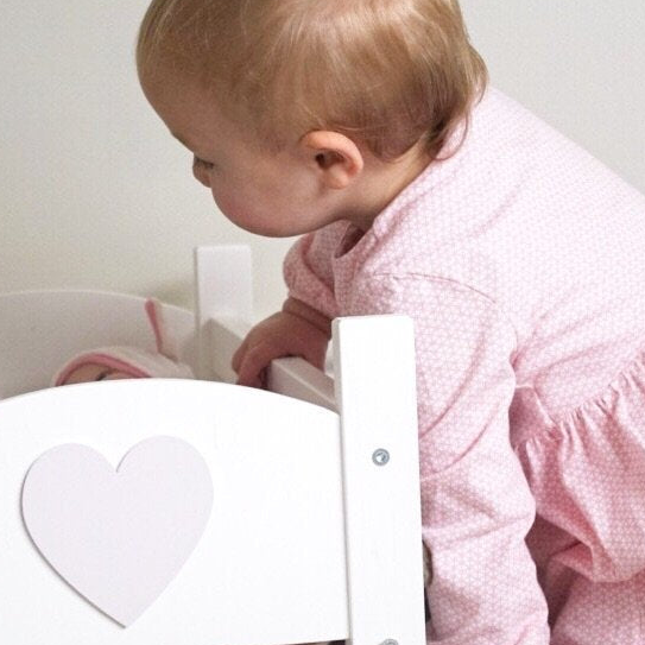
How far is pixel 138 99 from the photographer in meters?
1.49

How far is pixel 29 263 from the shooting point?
155 cm

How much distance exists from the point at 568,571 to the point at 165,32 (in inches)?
17.3

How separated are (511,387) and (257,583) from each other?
20cm

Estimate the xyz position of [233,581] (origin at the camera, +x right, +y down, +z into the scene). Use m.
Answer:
(-0.05, 0.15, 0.92)

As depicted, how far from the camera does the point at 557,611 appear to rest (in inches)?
42.8

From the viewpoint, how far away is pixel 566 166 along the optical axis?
3.44 feet

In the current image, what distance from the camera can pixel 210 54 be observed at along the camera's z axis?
962mm

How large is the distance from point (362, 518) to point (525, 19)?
0.63 m

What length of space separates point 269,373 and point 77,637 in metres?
0.30

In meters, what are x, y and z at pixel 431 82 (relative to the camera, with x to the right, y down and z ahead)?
(0.07, -0.14, 0.98)

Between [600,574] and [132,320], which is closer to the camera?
[600,574]

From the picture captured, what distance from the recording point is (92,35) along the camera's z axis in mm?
1491

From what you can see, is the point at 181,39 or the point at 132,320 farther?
the point at 132,320

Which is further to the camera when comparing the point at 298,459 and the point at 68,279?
the point at 68,279

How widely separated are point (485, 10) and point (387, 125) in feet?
1.54

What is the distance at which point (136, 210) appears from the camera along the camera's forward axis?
151cm

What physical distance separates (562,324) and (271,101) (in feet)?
0.74

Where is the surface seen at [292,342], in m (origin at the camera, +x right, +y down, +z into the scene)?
(-0.02, 0.01, 1.16)

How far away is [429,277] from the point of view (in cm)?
97

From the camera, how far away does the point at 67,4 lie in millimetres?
1492
